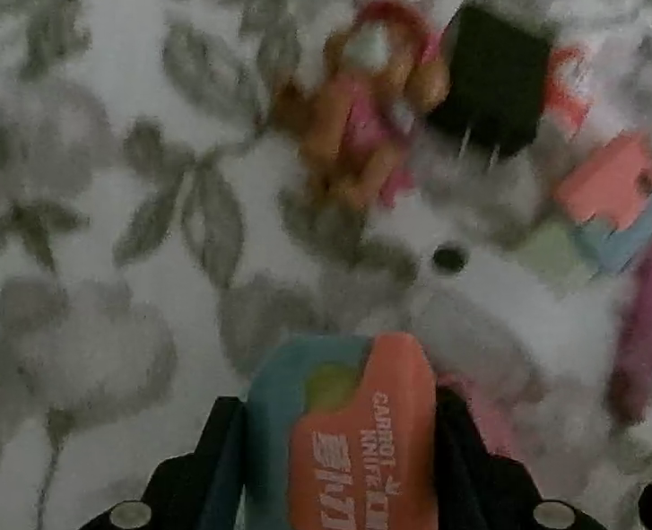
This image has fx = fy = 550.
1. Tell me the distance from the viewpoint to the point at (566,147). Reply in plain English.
In this image, the depth of the point at (566,147) is roughly 22.1 centimetres.
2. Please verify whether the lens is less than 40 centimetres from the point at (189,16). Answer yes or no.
Yes.
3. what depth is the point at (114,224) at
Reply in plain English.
The depth at the point at (114,224) is 16.7 centimetres.
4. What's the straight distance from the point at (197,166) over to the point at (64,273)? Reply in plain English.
The straight-line distance between the point at (197,166) and the point at (64,273) is 5.6 centimetres.
